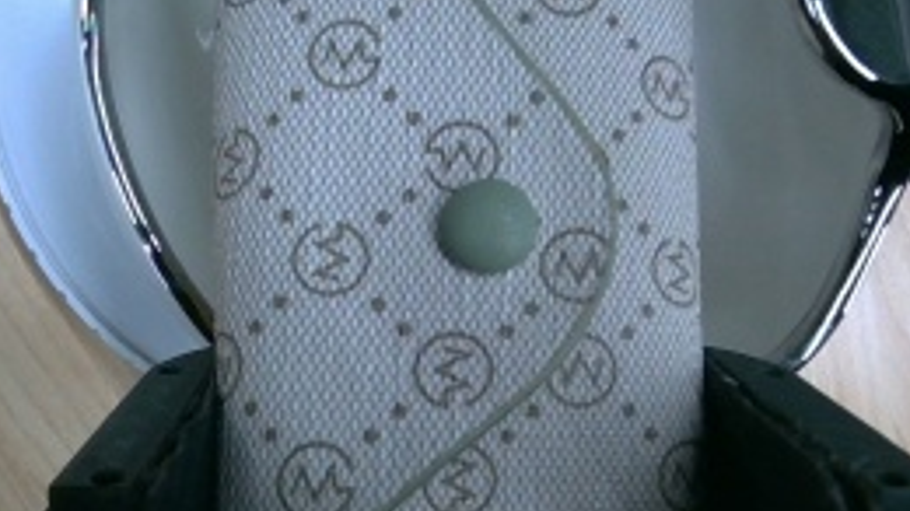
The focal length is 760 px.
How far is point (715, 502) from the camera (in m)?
0.09
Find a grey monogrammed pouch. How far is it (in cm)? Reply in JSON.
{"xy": [453, 264], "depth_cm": 8.4}
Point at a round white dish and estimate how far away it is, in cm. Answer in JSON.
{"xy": [33, 194], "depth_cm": 15.2}
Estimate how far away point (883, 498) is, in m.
0.06
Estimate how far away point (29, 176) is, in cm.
15.2
